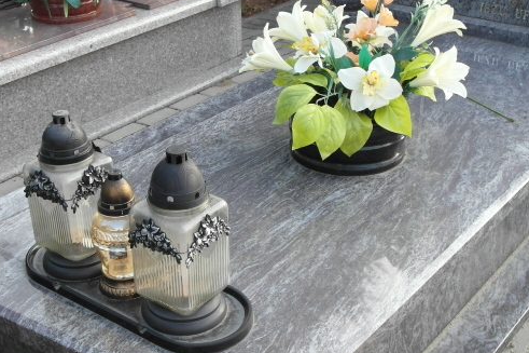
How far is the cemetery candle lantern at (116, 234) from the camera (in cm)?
164.3
